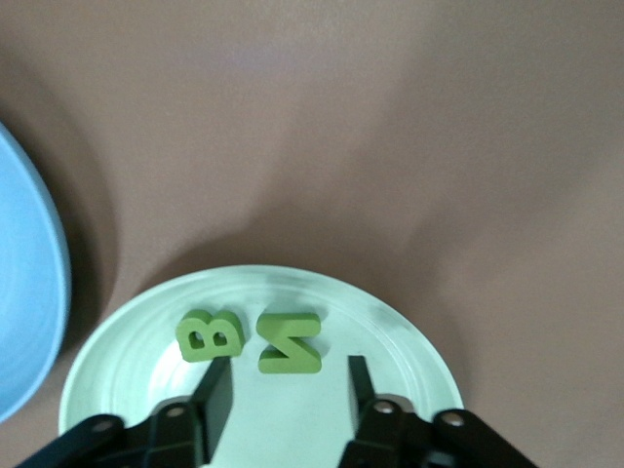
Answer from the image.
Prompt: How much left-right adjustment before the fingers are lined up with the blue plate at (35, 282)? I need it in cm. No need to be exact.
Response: Around 12 centimetres to the left.

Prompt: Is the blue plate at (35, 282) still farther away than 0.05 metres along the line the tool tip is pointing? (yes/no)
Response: no

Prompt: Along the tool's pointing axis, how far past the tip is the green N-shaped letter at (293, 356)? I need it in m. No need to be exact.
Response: Around 0.02 metres to go.

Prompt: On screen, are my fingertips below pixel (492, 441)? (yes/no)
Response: No.

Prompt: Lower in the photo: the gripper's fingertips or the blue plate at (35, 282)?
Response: In the photo, the gripper's fingertips appear lower than the blue plate at (35, 282).

